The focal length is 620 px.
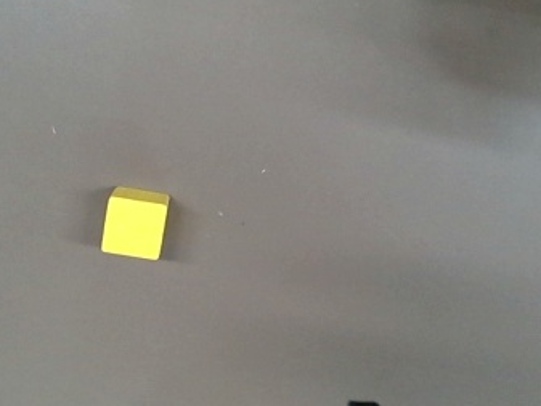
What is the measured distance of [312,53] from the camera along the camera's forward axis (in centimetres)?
55.5

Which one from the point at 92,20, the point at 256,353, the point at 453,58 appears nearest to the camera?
the point at 92,20

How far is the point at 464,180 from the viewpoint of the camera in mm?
594

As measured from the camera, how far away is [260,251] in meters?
0.59

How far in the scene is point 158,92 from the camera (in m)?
0.55

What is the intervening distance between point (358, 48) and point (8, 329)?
0.42 meters

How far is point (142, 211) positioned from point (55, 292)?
0.444ft

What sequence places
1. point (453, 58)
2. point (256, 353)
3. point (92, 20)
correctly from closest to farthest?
point (92, 20) → point (453, 58) → point (256, 353)

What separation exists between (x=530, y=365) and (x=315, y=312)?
0.733 feet

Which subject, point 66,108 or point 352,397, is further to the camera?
point 352,397

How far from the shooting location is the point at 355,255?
59.8cm

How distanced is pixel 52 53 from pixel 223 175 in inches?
7.38

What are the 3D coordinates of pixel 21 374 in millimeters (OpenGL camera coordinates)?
(-243, -168, -587)

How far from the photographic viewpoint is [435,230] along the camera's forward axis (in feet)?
1.97

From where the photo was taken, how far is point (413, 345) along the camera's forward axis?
624 mm

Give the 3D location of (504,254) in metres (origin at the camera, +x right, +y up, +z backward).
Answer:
(0.221, -0.049, -0.614)

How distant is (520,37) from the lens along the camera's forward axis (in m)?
0.57

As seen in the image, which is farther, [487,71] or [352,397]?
[352,397]

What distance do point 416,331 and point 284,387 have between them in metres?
0.14

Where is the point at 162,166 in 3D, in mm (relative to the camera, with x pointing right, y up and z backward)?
(-99, 34, -560)

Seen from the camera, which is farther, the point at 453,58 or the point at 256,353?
the point at 256,353

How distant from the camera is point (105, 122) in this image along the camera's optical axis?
21.51 inches
